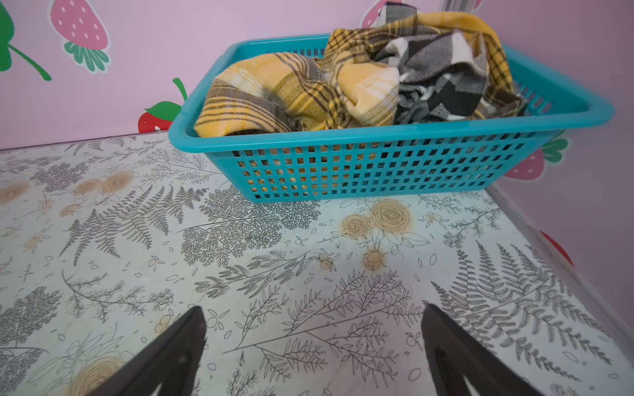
From the camera's point of view, how much farther is the spot at pixel (149, 32) than the mustard-yellow plaid shirt at (291, 92)? Roughly is fine. Write numbers in words. eleven centimetres
Which lies at a shorter distance from the camera: the spot at pixel (217, 222) or the turquoise basket at (377, 164)? the turquoise basket at (377, 164)
Tell me how far into the scene the black-and-white checked shirt at (442, 75) sits, measured from the camera. Roughly is fine. Write numbers in words. seventeen centimetres
Work out how far the spot at pixel (506, 181) is from the camera's viewpoint. Roughly is fine. Write numbers in words. twenty-nine centimetres
How far away from the viewer does the spot at pixel (287, 289) sit? Roughly is fine. Write numbers in words. twenty centimetres
Kindly provide the distance between the mustard-yellow plaid shirt at (291, 92) and the spot at pixel (287, 289). Roughly is fine. Write numbers in words. seventeen centimetres
Given the spot at pixel (187, 351) and the spot at pixel (182, 183), return the one farther from the camera. the spot at pixel (182, 183)
